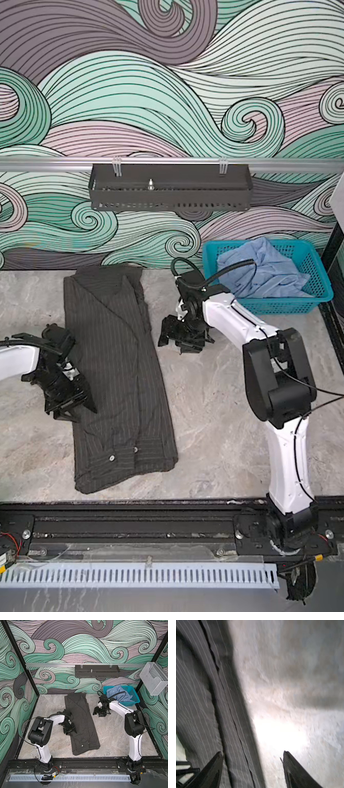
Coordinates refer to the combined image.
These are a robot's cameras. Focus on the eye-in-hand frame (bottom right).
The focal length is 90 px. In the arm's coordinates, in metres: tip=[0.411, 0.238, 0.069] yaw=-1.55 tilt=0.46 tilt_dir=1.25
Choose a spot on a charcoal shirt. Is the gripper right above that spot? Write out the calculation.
Charcoal shirt: pixel (195, 693)
Spot straight below the gripper: (267, 724)
Gap right in the image ≈ -0.134 m
Gap up in the image ≈ 0.039 m
Image right, in the arm's axes = (cos(yaw), sin(yaw)) = (cos(-1.55), sin(-1.55)) = (0.021, -1.000)
Image up, in the arm's axes = (-sin(yaw), cos(yaw)) = (1.000, 0.021)
Move = gap right × image right + gap up × image up = -0.134 × (0.021, -1.000) + 0.039 × (1.000, 0.021) = (0.036, 0.135) m
Target = tip + move = (0.411, 0.238) + (0.036, 0.135) = (0.447, 0.373) m
Distance to move = √(0.036² + 0.135²) = 0.140 m
Lined up (within 0.02 m)? 0.140 ≥ 0.02, so no
